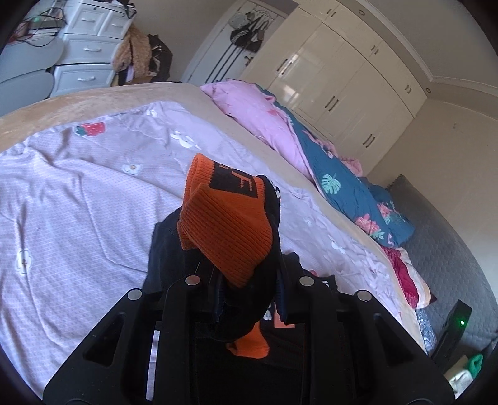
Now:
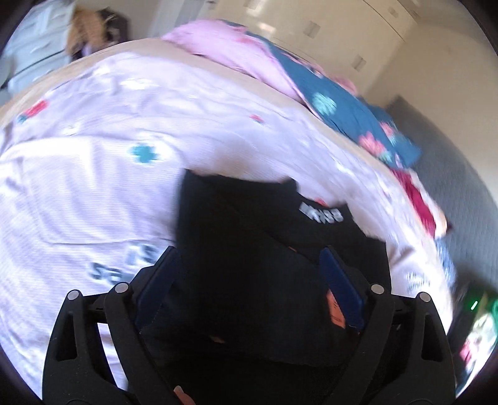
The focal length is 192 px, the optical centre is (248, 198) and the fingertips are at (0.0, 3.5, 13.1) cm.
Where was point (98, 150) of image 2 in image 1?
[157, 199]
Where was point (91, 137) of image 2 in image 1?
[150, 185]
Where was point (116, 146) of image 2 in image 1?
[171, 201]
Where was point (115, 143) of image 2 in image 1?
[169, 197]
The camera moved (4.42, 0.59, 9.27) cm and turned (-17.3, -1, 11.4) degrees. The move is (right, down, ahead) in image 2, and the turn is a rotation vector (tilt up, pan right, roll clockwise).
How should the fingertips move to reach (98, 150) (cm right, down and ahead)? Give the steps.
Same point in image 1: (157, 199)
Lens distortion: too large to triangulate
Depth by eye ≈ 17.4 cm
Right of the camera ≈ -18.2 cm
Down from the camera ≈ -5.8 cm
From the fingertips = (right, down, depth) - fingertips = (-18.2, -5.8, 17.4) - (0.0, 3.5, 13.1) = (-18.2, -9.3, 4.3) cm
Between the fingers? no
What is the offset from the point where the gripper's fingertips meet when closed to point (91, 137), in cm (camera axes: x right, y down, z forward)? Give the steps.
Same point in image 1: (150, 185)
Lens distortion: too large to triangulate
Depth by eye ≈ 17.3 cm
Right of the camera ≈ -19.8 cm
Down from the camera ≈ -7.7 cm
From the fingertips = (right, down, depth) - fingertips = (-19.8, -7.7, 17.3) - (0.0, 3.5, 13.1) = (-19.8, -11.2, 4.2) cm
Between the fingers? no
